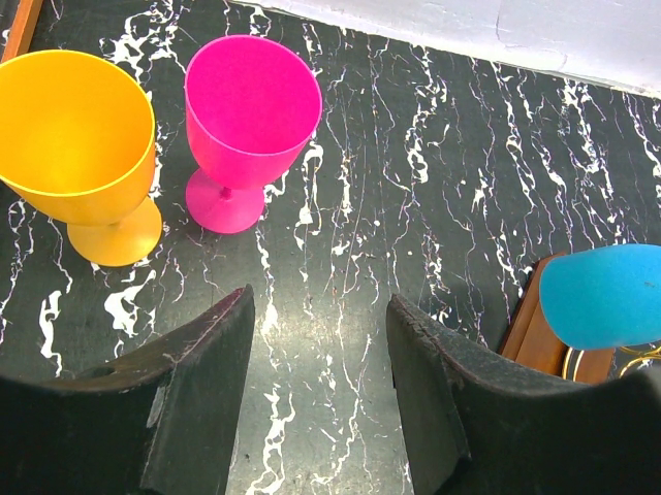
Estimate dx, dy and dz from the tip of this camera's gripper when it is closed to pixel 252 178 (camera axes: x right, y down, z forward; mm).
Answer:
(-45, -66, 120)

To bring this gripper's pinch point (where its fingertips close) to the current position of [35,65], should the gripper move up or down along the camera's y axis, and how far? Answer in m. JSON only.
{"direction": "up", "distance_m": 0.116}

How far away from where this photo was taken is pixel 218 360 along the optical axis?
10.1 cm

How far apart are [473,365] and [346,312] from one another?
1.055ft

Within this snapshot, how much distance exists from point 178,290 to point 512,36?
1.796 feet

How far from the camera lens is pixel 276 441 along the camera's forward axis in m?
0.348

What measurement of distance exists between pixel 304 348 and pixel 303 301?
0.142 ft

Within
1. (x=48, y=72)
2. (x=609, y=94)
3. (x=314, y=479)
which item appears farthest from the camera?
(x=609, y=94)

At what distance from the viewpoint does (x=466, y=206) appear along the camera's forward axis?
48.3 cm

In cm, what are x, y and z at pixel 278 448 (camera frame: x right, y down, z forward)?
(-3.9, 17.1, 34.7)

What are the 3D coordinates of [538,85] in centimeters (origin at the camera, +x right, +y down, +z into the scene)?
(31.6, -24.3, 58.9)

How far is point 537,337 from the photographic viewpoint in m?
0.446

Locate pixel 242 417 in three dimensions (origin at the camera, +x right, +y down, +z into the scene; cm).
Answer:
(-6.9, 14.2, 34.4)

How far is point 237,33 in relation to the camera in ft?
1.457

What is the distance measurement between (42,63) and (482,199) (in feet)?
1.465

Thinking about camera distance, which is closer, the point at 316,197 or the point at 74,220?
the point at 74,220

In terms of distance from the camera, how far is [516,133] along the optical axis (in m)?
0.546

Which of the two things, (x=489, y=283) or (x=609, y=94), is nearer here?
(x=489, y=283)

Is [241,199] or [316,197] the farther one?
[316,197]

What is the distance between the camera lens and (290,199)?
41.2cm

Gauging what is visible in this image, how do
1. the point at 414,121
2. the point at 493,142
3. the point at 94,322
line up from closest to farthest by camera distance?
the point at 94,322
the point at 414,121
the point at 493,142

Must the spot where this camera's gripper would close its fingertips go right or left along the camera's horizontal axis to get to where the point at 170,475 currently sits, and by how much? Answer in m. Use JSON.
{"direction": "left", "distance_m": 0.026}

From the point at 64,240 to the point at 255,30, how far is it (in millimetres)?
302

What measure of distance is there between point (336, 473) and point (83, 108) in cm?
34.4

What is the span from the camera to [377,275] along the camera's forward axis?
0.421m

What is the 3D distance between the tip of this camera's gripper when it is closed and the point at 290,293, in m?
0.240

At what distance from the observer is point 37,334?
1.025ft
